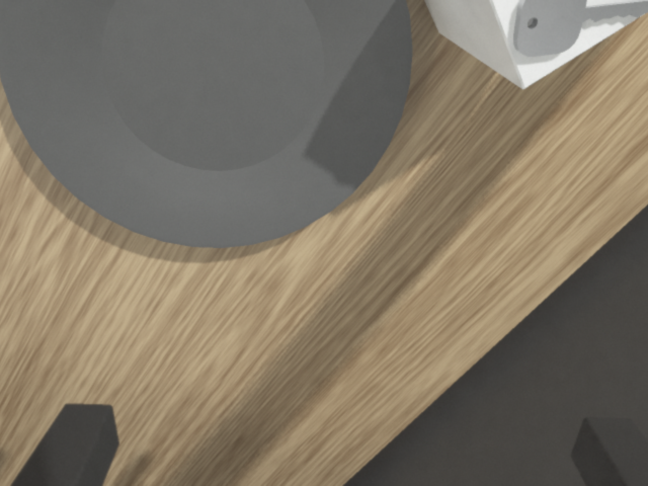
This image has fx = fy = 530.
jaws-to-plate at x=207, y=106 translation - left by 6.5 centimetres; up by 1.7 centimetres; forward by 21.7 centimetres
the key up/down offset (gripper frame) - up by 6.7 centimetres
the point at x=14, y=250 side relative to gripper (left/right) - left
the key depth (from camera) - 20.0 centimetres
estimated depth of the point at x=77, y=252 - 34.1 centimetres
